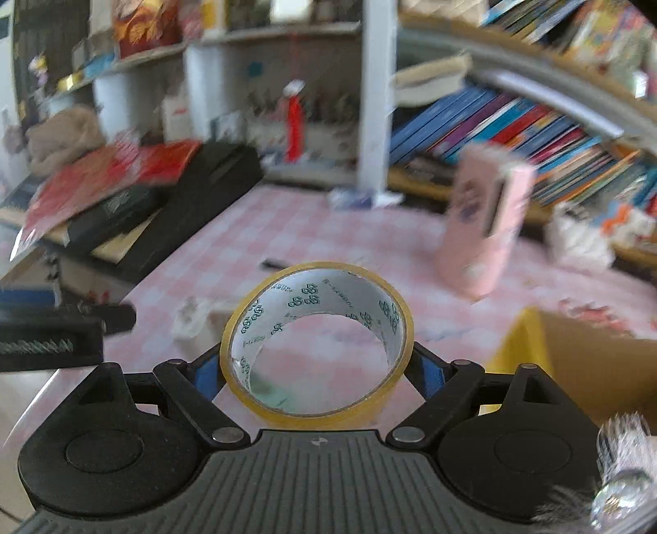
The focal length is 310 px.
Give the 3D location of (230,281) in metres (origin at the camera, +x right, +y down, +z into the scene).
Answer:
(-0.099, 0.009, 0.341)

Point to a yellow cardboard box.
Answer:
[575,362]

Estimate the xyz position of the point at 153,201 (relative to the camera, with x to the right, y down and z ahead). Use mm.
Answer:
(-256, -112, 419)

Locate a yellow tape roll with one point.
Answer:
(316, 390)

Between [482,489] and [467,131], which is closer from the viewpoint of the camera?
[482,489]

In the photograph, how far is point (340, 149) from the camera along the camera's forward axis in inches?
24.61

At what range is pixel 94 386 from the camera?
0.064 metres

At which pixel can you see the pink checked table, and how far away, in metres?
[288,230], 0.429 metres

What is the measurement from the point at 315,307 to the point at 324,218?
0.319 m

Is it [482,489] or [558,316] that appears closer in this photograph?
[482,489]

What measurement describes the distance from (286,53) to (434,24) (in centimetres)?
46.0

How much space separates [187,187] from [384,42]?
378mm

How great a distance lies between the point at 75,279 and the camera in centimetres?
96.1

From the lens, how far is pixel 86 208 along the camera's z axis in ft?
1.406

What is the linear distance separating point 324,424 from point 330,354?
6.88 inches

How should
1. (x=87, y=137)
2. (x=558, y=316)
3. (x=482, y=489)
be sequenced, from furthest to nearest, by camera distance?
(x=87, y=137) → (x=558, y=316) → (x=482, y=489)

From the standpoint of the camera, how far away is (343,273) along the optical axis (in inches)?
5.47

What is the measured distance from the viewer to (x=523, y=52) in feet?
0.970

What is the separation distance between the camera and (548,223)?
408 mm

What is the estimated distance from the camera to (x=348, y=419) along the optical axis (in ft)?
0.311
